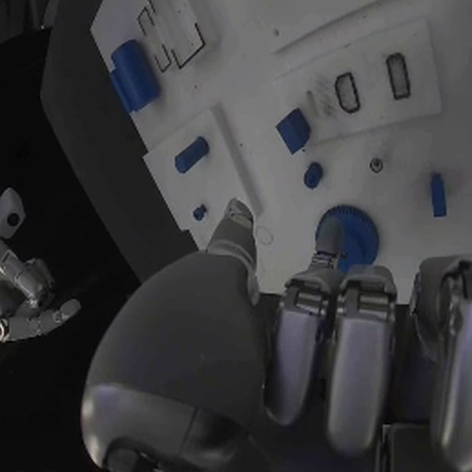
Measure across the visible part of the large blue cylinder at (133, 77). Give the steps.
Physical size ≈ 6.1 cm
Opposite edges: (120, 46), (145, 105)
Apparent size = sqrt((145 - 120)^2 + (105 - 46)^2) = 64 px
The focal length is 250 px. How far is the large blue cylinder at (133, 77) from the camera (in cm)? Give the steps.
Distance from the camera = focal length * physical size / apparent size = 250 * 6.1 / 64 = 23.8 cm
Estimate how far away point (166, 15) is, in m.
0.180
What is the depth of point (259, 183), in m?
0.258
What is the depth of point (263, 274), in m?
0.342
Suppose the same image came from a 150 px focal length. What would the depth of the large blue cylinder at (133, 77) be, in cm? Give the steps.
Distance from the camera = focal length * physical size / apparent size = 150 * 6.1 / 64 = 14.3 cm
